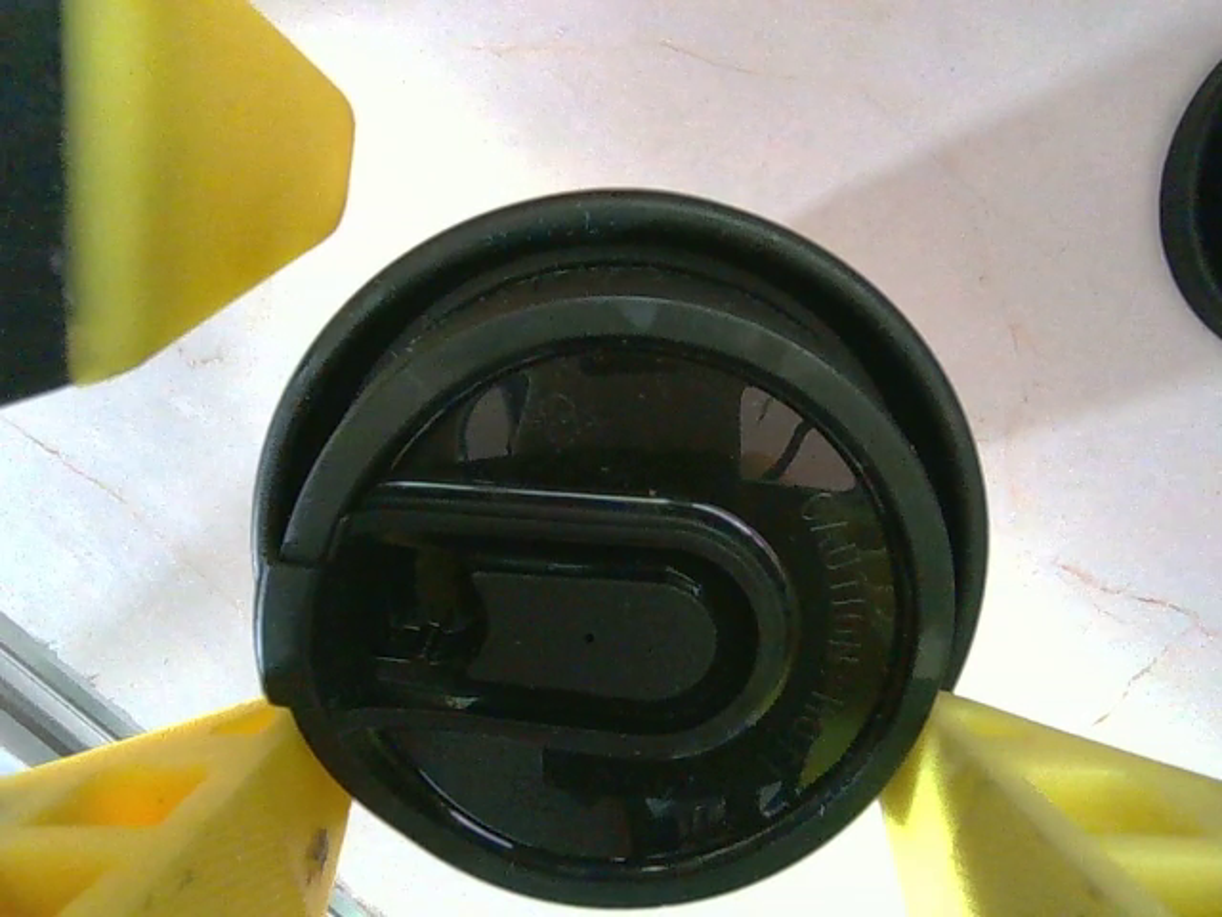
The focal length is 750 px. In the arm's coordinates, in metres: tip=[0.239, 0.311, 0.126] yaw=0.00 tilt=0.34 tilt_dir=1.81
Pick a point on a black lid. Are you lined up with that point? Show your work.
Black lid: pixel (613, 619)
Spot straight below the gripper: (618, 726)
Error right in the image ≈ 0.000 m
Error up in the image ≈ 0.019 m
Image right, in the arm's axes = (cos(yaw), sin(yaw)) = (cos(0.00), sin(0.00)) = (1.000, 0.000)
Image up, in the arm's axes = (-sin(yaw), cos(yaw)) = (0.000, 1.000)
Move = error right · image right + error up · image up = 0.000 · (1.000, 0.000) + 0.019 · (0.000, 1.000) = (0.000, 0.019) m
New position = tip + move = (0.239, 0.311) + (0.000, 0.019) = (0.239, 0.330) m
Length of the move = √(0.000² + 0.019²) = 0.019 m
Lined up (within 0.02 m)? 0.019 < 0.02, so yes
